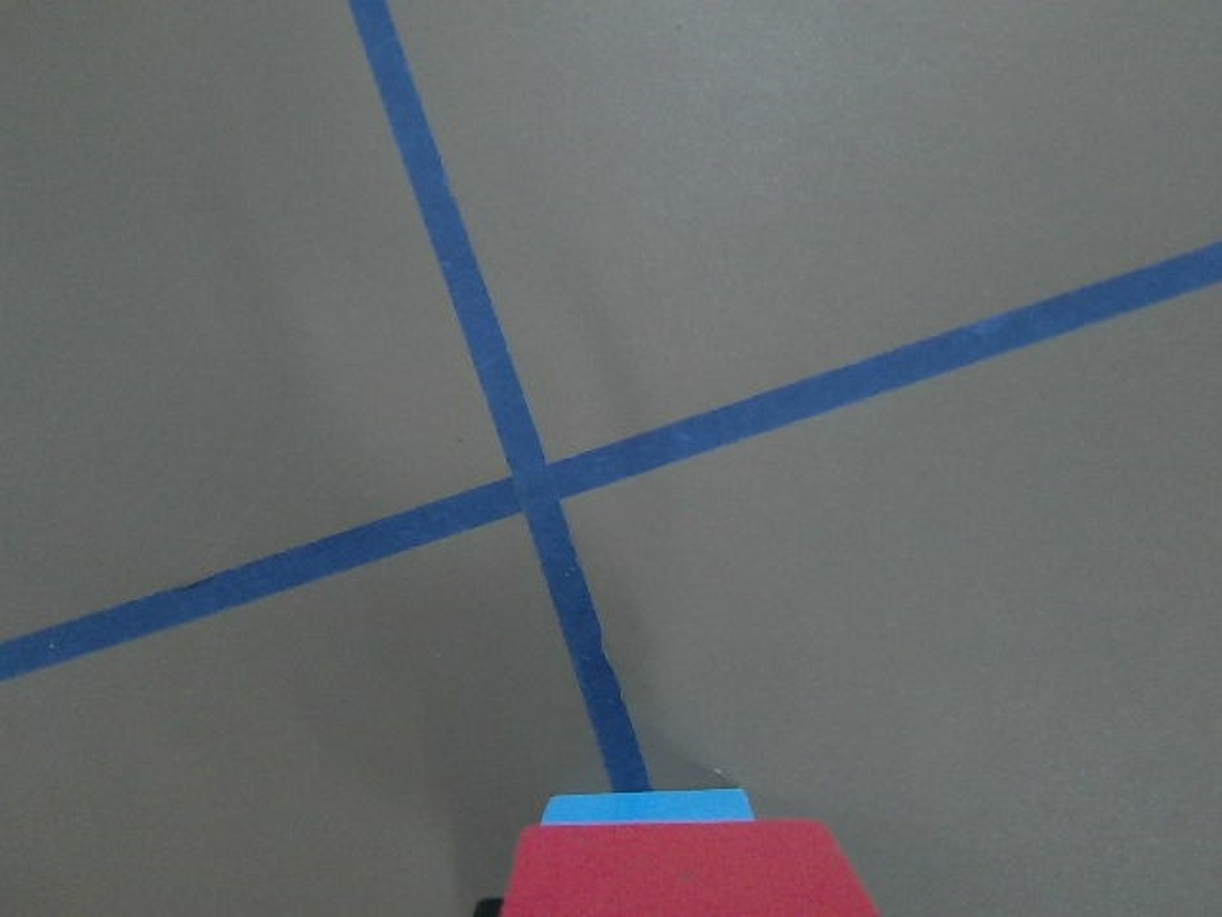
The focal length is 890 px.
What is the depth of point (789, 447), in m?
0.233
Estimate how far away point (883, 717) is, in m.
0.228
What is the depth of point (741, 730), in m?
0.229
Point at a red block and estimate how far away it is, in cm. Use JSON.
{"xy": [718, 868], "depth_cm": 13.5}
